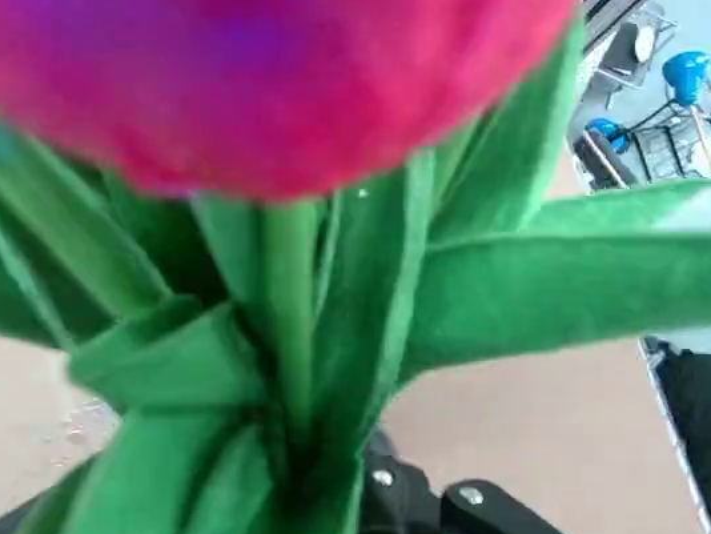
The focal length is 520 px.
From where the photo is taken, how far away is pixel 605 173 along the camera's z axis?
1472 mm

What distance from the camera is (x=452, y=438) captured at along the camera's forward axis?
26.69 inches

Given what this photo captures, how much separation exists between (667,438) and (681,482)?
58 millimetres

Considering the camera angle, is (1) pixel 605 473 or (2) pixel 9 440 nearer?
(2) pixel 9 440

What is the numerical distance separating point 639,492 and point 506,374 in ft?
0.776

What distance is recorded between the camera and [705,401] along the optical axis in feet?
3.043

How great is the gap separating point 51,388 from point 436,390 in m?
0.479

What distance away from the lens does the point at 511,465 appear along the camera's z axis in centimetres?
68.6

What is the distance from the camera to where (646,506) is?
27.82 inches

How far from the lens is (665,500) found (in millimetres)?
714

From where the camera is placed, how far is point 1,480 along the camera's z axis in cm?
57.2

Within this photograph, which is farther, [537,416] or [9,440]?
[537,416]

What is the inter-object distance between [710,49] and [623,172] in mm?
575

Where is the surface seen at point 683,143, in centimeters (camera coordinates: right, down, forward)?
(106.1, -40.2, 169.8)

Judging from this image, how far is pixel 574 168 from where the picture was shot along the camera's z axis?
78.1cm

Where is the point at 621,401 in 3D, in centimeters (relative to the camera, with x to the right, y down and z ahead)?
(36.6, 18.6, 72.7)

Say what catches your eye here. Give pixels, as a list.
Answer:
- red tulip (274, 332)
